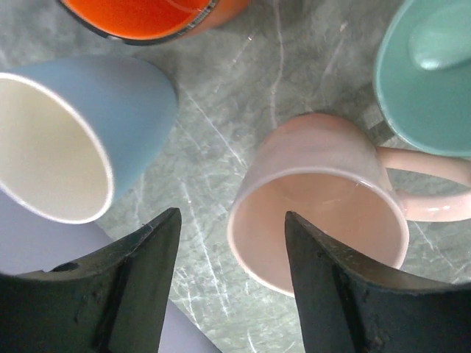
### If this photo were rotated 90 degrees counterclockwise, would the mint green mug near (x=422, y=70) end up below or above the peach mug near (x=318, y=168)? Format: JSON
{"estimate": "above"}

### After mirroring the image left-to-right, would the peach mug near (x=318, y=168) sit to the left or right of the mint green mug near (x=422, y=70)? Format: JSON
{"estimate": "right"}

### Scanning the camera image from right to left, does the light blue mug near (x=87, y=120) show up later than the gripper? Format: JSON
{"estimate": "yes"}

